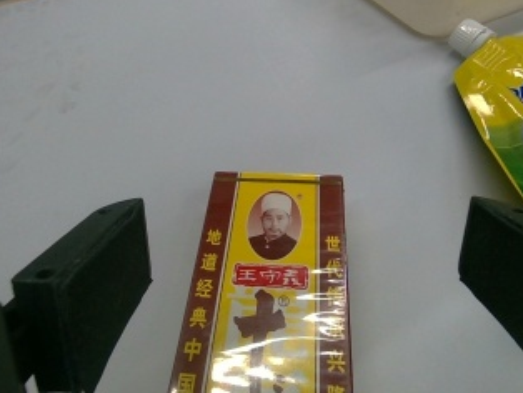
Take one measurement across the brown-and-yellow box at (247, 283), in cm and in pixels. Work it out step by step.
Physical size ≈ 5.7 cm
Edge pixels: (192, 283), (345, 283)
Size in pixels = 345 - 192 = 153 px
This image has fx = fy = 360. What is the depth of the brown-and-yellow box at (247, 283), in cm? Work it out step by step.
Distance from the camera = focal length * physical size / size in pixels = 360 * 5.7 / 153 = 13.4 cm
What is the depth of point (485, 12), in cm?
25.2
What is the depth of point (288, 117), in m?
0.22
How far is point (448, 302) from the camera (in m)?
0.15
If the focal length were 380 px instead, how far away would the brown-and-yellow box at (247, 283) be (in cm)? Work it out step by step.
Distance from the camera = focal length * physical size / size in pixels = 380 * 5.7 / 153 = 14.2 cm
